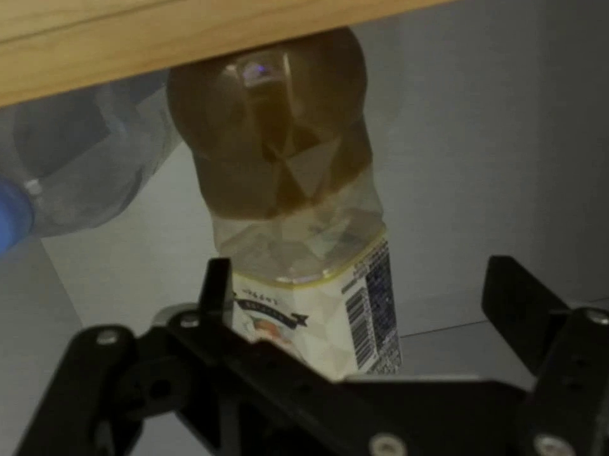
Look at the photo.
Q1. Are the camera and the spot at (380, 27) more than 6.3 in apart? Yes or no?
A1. yes

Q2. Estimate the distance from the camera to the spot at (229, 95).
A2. about 5.6 in

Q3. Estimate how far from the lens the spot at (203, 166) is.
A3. about 6.6 in

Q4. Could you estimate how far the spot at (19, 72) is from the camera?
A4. about 5.0 in

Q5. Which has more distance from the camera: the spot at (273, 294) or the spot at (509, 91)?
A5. the spot at (509, 91)

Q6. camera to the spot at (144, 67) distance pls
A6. about 5.1 in

